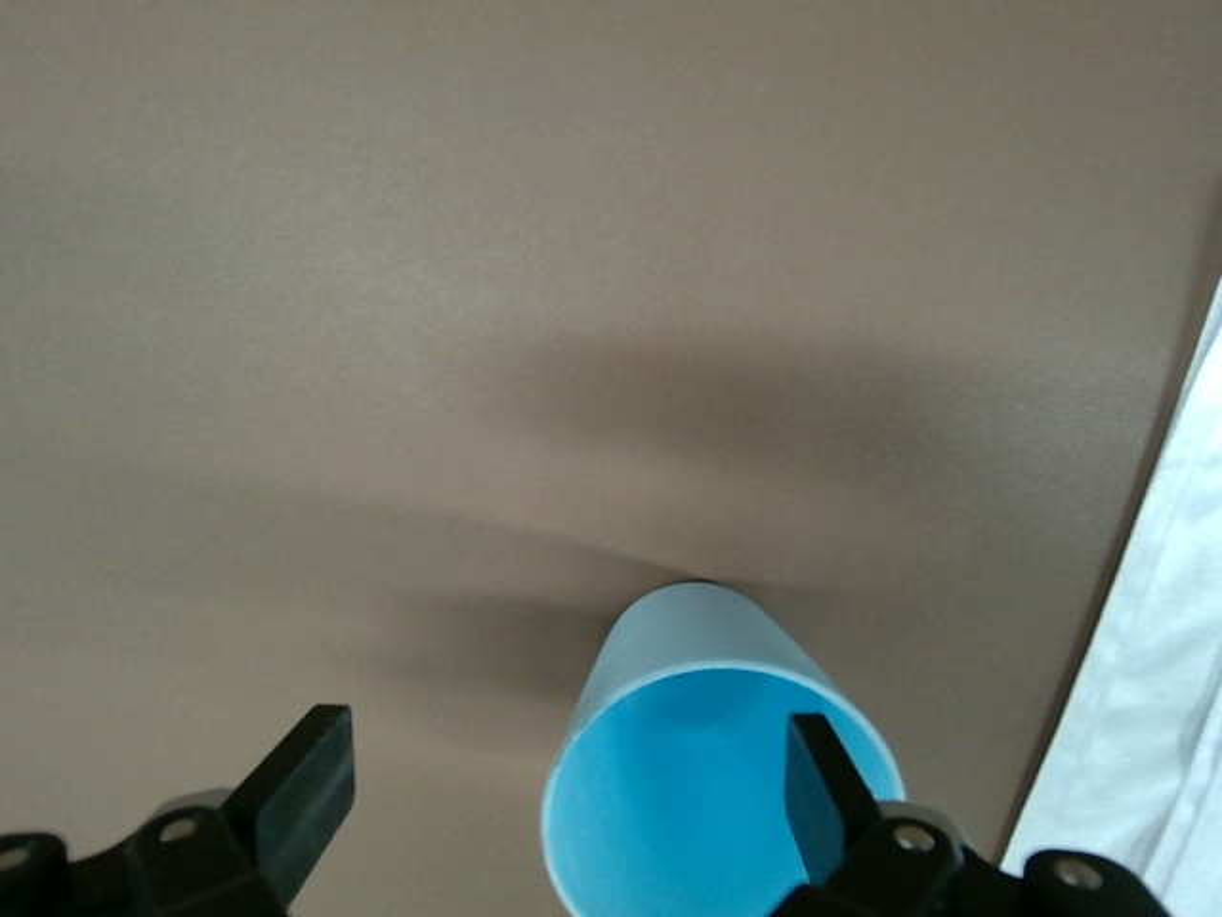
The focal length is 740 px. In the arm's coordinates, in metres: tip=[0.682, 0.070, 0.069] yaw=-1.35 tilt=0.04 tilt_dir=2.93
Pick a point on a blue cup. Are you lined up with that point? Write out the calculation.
Blue cup: pixel (663, 797)
Going straight down, the gripper lands at: (588, 635)
Error right in the image ≈ 0.022 m
Error up in the image ≈ -0.037 m
Image right, in the arm's axes = (cos(yaw), sin(yaw)) = (cos(-1.35), sin(-1.35)) = (0.219, -0.976)
Image up, in the arm's axes = (-sin(yaw), cos(yaw)) = (0.976, 0.219)
Move = error right × image right + error up × image up = 0.022 × (0.219, -0.976) + (-0.037) × (0.976, 0.219) = (-0.031, -0.030) m
New position = tip + move = (0.682, 0.070) + (-0.031, -0.030) = (0.651, 0.040) m
Distance to move = √((-0.031)² + (-0.030)²) = 0.043 m
Lined up (within 0.02 m)? 0.043 ≥ 0.02, so no
